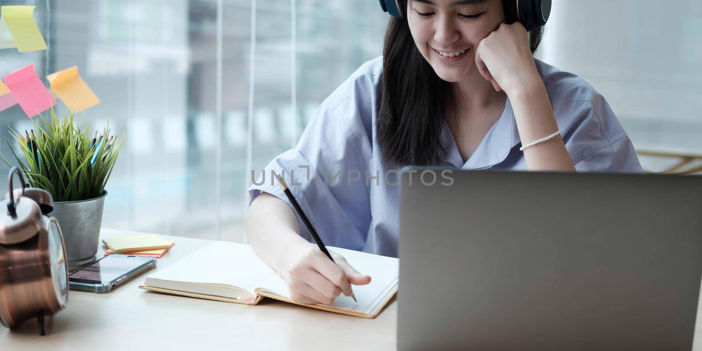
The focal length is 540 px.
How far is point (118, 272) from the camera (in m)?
0.900
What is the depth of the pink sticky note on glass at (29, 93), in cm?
122.9
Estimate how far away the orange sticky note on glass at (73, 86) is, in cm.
130.2
